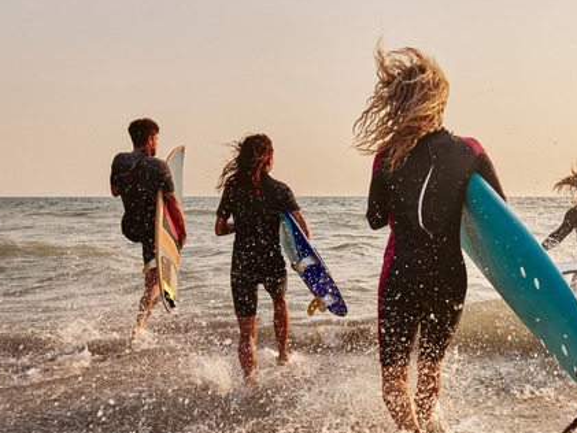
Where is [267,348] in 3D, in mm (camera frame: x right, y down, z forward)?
(-198, 1337, 6331)

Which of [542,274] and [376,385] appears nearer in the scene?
[542,274]

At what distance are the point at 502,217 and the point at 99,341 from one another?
16.2 feet

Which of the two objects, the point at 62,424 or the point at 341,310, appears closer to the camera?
the point at 62,424

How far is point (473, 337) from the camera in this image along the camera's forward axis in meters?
6.46

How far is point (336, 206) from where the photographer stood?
5456cm

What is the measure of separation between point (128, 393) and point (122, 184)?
2002 mm

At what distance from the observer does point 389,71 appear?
3.00 metres

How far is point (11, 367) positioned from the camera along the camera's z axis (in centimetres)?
579

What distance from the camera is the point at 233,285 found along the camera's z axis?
4.84 m

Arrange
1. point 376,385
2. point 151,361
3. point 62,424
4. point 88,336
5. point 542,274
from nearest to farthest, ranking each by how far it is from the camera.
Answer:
1. point 542,274
2. point 62,424
3. point 376,385
4. point 151,361
5. point 88,336

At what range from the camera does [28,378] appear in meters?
5.39

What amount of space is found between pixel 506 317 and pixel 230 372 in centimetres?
352

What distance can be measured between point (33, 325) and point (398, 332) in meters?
5.78

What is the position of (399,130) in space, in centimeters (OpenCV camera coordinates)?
(51, -39, 285)

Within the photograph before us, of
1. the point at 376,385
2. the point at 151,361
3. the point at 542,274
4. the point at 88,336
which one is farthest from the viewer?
the point at 88,336

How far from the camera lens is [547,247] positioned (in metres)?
5.98

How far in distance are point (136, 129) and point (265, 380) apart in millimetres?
2545

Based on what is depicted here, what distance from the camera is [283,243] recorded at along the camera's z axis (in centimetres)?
512

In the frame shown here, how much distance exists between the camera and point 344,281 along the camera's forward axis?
1029cm

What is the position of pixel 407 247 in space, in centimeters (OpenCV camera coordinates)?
(55, 14, 285)

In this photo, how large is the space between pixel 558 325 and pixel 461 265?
53cm

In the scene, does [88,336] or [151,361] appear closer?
[151,361]
